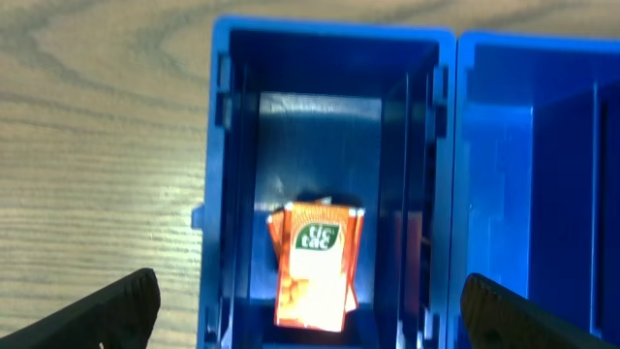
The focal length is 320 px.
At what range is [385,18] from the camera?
8.35 inches

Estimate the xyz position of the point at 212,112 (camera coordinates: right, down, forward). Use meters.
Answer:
(-0.036, -0.025, 0.124)

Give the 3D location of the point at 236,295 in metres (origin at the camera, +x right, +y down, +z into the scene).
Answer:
(-0.032, 0.058, 0.153)

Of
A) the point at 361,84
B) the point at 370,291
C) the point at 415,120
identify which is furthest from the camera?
the point at 370,291

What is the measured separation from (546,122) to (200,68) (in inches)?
8.87

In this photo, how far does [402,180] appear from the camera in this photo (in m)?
0.162

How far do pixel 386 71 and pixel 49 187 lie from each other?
223 millimetres

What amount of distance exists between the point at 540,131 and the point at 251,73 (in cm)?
18.5

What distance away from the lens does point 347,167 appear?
0.204 meters

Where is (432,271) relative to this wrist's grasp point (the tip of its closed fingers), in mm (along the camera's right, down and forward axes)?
(50, 2, 26)

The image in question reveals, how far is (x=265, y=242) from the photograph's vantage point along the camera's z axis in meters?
0.201

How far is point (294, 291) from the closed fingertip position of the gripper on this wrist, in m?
0.062

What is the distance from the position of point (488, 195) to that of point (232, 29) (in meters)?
0.185

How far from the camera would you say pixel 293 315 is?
0.511ft

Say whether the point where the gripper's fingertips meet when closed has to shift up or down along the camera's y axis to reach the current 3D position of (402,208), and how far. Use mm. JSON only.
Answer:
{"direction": "up", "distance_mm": 19}

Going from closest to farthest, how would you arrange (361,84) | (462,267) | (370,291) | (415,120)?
(462,267), (415,120), (361,84), (370,291)

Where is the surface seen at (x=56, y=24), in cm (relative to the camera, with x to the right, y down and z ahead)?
(-16.6, -10.1, 20.9)

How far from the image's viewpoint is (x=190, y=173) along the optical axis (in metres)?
0.207

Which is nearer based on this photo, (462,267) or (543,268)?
(462,267)

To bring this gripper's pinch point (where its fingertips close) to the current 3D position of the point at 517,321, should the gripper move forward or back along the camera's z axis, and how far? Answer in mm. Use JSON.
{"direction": "back", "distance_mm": 29}

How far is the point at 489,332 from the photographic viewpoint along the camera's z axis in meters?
0.076

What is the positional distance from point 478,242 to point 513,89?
97 mm

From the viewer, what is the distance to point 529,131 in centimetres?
20.7

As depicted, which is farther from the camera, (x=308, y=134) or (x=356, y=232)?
(x=308, y=134)

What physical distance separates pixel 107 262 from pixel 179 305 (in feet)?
0.183

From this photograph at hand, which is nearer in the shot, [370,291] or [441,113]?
[441,113]

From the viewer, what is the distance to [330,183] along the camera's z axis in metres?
0.203
